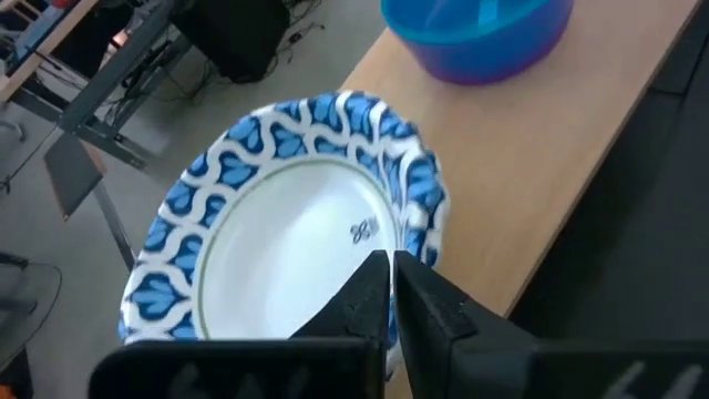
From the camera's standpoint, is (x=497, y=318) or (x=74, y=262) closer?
(x=497, y=318)

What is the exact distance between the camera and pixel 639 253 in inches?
10.74

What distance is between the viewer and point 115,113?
2.646 m

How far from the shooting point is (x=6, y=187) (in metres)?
3.543

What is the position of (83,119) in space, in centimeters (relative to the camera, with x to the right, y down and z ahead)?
(-183.8, -56.2, 238.1)

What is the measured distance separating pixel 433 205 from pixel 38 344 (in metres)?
2.920

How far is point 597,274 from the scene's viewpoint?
0.917 feet

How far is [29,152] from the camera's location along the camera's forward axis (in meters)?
3.609

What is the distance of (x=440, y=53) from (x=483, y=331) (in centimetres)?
19.1

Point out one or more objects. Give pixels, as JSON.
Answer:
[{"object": "white blue-rimmed bowl", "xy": [289, 239]}]

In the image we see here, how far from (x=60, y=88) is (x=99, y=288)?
55.33 inches

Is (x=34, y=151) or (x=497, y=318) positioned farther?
(x=34, y=151)

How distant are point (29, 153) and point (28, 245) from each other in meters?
1.365

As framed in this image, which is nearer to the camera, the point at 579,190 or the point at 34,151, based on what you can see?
the point at 579,190

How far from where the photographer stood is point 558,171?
7.22 inches

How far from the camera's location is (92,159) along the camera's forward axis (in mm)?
2926

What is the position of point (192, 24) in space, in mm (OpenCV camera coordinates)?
(-963, -1036, 2071)

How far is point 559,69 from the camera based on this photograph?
0.210 m
